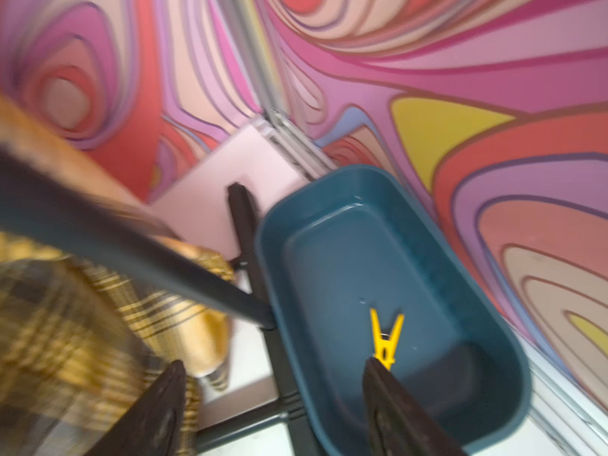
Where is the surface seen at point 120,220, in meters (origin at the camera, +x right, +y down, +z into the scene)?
(-0.075, -0.003, 0.097)

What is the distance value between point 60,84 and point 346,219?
0.413 metres

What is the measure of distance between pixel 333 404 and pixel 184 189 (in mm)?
388

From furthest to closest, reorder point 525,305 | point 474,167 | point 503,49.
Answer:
1. point 525,305
2. point 474,167
3. point 503,49

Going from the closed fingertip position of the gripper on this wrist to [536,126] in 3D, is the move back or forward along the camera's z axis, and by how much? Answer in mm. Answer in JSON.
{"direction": "forward", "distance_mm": 50}

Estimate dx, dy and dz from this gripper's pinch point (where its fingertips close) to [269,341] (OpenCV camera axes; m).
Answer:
(-0.030, 0.065, 0.183)

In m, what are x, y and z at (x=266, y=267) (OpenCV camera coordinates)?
(-0.042, 0.040, 0.274)

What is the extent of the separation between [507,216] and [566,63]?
0.108 m

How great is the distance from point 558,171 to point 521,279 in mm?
121

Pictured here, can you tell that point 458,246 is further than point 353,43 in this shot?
Yes

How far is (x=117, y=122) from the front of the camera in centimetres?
36.9

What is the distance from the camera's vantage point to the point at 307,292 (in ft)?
1.033

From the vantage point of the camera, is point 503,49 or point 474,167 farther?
point 474,167

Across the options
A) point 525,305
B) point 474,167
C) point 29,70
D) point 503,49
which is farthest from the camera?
point 29,70

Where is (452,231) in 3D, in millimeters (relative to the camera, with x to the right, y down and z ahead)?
(149, 3, 279)

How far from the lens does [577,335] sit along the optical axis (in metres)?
0.227

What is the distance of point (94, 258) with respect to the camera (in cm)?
8.9

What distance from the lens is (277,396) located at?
0.248 feet

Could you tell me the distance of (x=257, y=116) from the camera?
0.489m

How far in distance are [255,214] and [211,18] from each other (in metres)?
0.274

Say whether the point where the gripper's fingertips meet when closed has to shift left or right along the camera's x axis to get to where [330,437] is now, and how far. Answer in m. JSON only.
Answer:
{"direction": "right", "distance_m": 0.030}

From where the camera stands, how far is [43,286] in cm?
18.3

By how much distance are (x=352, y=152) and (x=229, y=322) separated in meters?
0.268

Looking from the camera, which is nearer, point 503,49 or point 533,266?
point 503,49

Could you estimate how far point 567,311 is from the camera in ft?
0.714

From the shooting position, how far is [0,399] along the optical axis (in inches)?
5.90

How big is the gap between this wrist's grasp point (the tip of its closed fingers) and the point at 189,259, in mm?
78
